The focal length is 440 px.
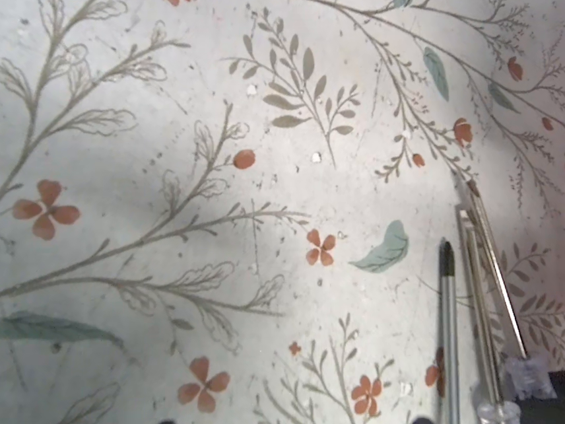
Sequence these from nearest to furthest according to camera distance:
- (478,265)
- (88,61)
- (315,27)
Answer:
1. (88,61)
2. (315,27)
3. (478,265)

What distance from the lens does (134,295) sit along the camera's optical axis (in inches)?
4.94

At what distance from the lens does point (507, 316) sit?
189 mm

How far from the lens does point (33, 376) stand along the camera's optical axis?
0.372 ft

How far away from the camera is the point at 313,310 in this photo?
0.488ft

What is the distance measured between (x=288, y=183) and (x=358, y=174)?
30 mm

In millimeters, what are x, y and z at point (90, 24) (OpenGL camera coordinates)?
(-56, 51, -128)

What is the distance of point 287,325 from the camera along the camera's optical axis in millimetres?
144

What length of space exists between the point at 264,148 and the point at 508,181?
12.2 cm

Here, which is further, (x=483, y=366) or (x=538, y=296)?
(x=538, y=296)

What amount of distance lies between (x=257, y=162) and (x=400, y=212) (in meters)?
0.06

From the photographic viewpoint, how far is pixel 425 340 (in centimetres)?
16.8

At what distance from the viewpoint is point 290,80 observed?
15.6 centimetres

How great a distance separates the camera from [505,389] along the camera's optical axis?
0.18m

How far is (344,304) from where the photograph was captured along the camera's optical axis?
0.507ft

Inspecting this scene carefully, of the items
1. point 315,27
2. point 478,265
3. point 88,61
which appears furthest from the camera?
point 478,265

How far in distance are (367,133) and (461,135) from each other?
51 mm

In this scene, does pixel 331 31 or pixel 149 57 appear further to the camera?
pixel 331 31

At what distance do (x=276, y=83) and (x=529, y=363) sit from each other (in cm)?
14.4

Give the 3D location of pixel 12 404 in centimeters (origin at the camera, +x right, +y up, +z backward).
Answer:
(-6.5, -4.3, -11.1)

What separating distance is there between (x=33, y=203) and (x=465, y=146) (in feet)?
0.54

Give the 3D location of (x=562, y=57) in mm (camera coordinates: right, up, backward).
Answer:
(151, 78, -233)

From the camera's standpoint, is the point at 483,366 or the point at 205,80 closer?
the point at 205,80
